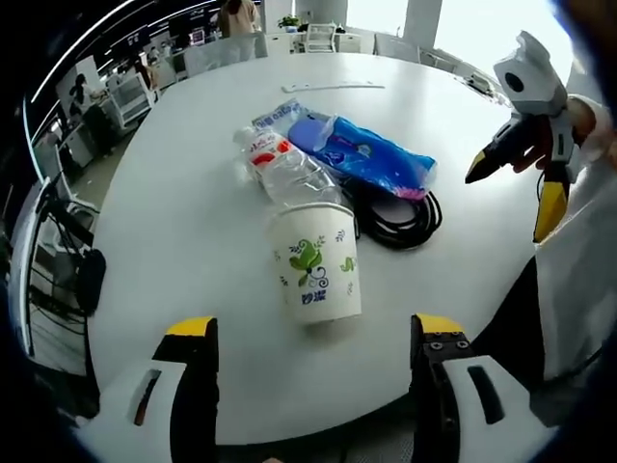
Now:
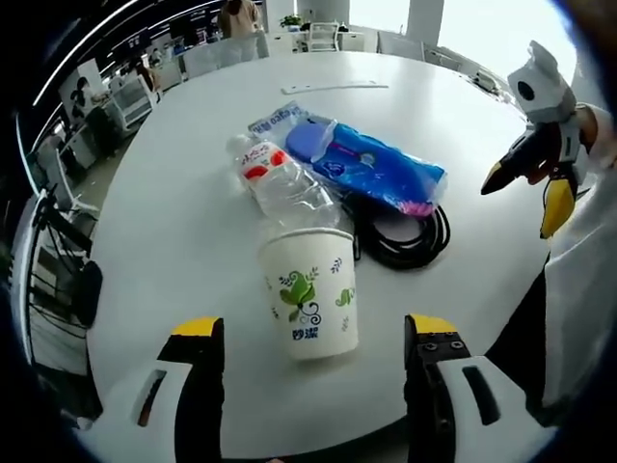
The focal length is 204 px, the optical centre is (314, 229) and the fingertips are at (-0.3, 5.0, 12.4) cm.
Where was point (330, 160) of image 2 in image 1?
[331, 150]
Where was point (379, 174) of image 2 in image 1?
[375, 163]
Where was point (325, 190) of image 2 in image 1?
[327, 174]
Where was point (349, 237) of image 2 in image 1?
[350, 214]
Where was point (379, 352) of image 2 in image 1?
[381, 325]
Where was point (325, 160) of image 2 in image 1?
[326, 150]
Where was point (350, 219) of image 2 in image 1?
[350, 203]
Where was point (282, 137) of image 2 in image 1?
[284, 131]
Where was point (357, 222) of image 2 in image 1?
[356, 205]
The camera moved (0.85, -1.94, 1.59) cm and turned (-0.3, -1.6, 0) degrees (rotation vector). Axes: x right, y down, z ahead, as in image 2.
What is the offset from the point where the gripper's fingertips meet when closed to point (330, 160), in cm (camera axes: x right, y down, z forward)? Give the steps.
Same point in image 1: (331, 150)
Lens distortion: too large to triangulate
Depth by eye ≈ 20.1 cm
Right of the camera ≈ 1.7 cm
Down from the camera ≈ -7.1 cm
From the fingertips = (right, down, depth) - fingertips = (1.7, -7.1, 20.1) - (-0.3, 5.0, 12.4) = (2.0, -12.1, 7.7) cm
Between the fingers? no
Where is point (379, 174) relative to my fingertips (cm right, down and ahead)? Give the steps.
Same point in image 1: (375, 163)
Lens distortion: too large to triangulate
Depth by eye ≈ 20.2 cm
Right of the camera ≈ 6.9 cm
Down from the camera ≈ -5.8 cm
From the fingertips = (right, down, depth) - fingertips = (6.9, -5.8, 20.2) - (-0.3, 5.0, 12.4) = (7.2, -10.8, 7.8) cm
Between the fingers? no
